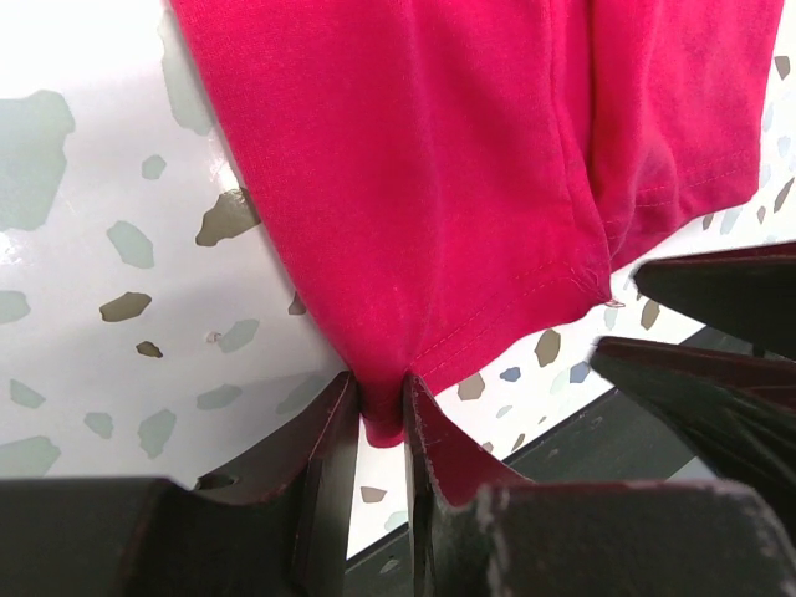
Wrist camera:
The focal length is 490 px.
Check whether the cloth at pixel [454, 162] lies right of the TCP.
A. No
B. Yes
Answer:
B.
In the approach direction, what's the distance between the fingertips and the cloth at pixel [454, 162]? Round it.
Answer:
4cm
